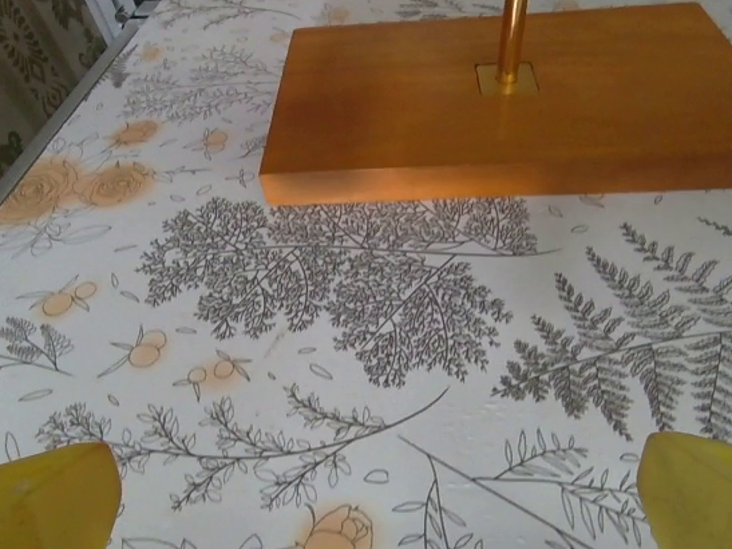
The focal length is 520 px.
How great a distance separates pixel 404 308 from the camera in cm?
18.5

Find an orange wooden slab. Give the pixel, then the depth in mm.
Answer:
[523,99], 226 mm

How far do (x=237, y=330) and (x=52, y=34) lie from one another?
0.316m

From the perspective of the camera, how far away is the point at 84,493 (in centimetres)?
8.6

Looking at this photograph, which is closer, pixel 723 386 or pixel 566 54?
pixel 723 386

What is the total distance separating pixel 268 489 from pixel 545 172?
152 mm

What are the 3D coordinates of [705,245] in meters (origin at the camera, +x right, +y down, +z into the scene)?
(0.125, -0.011, 0.190)

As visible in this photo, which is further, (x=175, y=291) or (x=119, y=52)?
(x=119, y=52)

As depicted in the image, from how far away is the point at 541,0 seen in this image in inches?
12.42

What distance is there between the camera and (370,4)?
1.092 ft

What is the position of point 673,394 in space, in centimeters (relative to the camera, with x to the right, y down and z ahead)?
(9.4, 3.6, 15.7)

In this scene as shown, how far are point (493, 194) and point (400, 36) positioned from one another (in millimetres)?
110

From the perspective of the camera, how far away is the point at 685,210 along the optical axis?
0.201 meters

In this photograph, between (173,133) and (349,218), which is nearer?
(349,218)

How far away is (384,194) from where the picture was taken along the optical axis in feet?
0.708

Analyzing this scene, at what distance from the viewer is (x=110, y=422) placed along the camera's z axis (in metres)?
0.168

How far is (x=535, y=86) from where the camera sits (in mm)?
231

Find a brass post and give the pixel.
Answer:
(513, 19)
